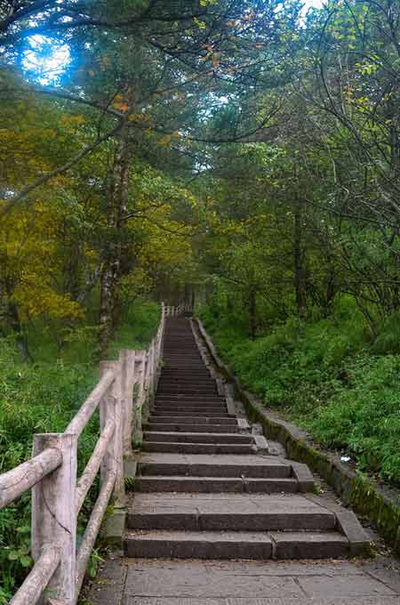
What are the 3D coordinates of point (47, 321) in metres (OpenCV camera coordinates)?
(-4.54, 0.57, 16.89)

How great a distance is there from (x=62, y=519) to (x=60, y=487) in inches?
6.0

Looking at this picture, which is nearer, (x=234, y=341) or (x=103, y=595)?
(x=103, y=595)

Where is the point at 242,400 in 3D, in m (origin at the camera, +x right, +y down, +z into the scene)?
(1.07, 2.48, 14.34)

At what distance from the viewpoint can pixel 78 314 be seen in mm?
13742

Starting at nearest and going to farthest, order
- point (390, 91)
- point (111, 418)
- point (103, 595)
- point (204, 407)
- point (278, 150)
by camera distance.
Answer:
point (103, 595) < point (111, 418) < point (390, 91) < point (278, 150) < point (204, 407)

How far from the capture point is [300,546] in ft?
14.9

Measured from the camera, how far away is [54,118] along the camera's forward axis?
32.3 ft

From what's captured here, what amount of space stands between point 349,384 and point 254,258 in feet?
23.5

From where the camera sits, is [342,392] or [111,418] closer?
[111,418]

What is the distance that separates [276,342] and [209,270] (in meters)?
9.44

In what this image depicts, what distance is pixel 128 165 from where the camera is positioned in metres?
12.3

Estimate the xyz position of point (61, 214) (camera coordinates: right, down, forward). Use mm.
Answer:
(-3221, -2041, 13227)

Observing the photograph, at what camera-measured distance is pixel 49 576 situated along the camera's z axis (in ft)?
7.93

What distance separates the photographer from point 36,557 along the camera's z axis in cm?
251

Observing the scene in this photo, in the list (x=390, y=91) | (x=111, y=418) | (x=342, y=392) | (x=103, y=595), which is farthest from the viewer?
(x=342, y=392)

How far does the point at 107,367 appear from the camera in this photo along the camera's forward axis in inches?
187

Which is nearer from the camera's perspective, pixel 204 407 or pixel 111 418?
pixel 111 418

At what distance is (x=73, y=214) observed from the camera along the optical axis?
34.6ft

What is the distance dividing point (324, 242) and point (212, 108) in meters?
4.47

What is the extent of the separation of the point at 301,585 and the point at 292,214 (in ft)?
36.5

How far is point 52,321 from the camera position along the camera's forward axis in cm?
1631

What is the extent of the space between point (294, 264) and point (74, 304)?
5766 mm
